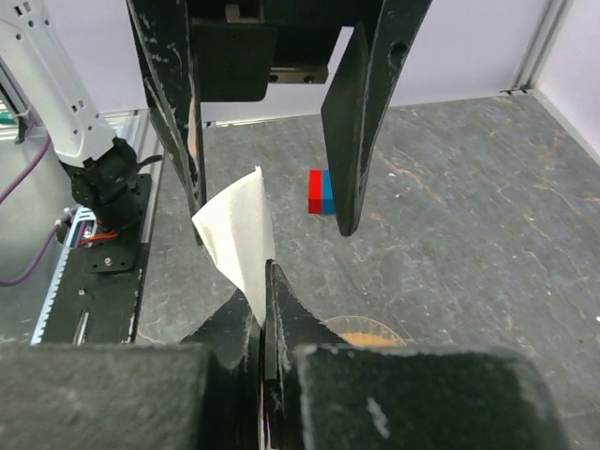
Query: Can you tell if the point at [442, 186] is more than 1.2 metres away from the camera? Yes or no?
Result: no
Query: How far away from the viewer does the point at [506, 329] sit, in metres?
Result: 0.49 metres
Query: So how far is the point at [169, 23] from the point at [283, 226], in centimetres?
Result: 47 centimetres
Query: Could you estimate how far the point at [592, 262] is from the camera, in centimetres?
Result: 55 centimetres
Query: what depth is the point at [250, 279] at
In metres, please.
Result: 0.11 metres
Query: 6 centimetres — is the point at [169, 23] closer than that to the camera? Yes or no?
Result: no
